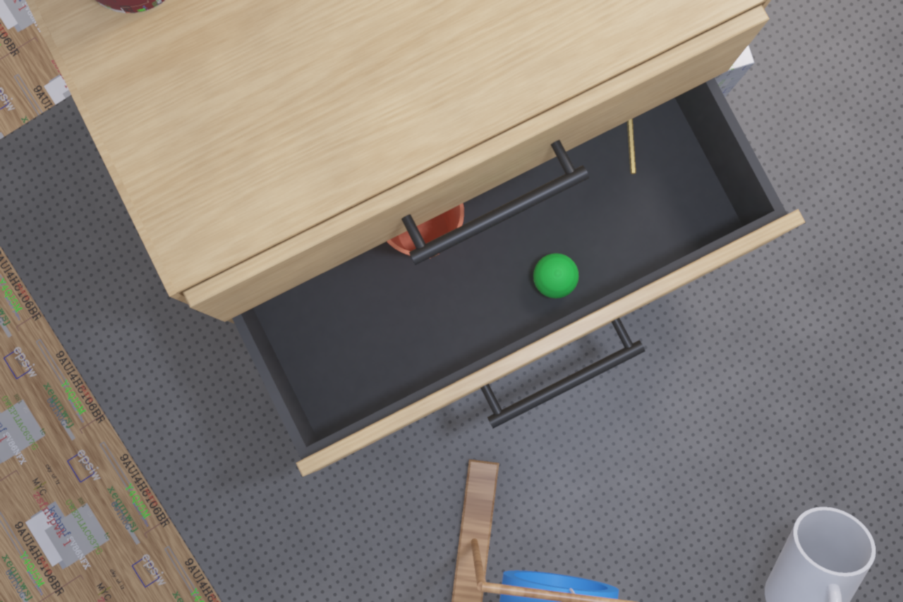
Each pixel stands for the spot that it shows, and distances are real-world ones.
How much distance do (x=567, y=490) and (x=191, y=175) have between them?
56.8cm

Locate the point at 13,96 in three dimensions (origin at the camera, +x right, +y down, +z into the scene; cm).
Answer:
(-79.2, -36.9, 224.8)

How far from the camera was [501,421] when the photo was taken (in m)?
1.040

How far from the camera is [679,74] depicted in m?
0.905

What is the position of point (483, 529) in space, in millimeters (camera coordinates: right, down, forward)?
(32, 227, 1234)

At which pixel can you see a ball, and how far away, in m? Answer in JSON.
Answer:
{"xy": [556, 275], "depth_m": 1.080}

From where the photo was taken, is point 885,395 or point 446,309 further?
point 885,395

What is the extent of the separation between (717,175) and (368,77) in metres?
0.404

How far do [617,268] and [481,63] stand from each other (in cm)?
32.4

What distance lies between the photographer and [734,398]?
4.125 ft

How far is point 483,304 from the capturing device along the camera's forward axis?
1118mm

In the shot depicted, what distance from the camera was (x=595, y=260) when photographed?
1.121 metres

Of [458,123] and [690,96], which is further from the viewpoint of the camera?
[690,96]

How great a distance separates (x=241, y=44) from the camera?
2.812 ft

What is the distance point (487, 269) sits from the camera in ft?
3.677

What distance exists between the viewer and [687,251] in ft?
3.681

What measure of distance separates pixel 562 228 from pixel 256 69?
1.209 feet

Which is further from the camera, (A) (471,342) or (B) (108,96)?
(A) (471,342)
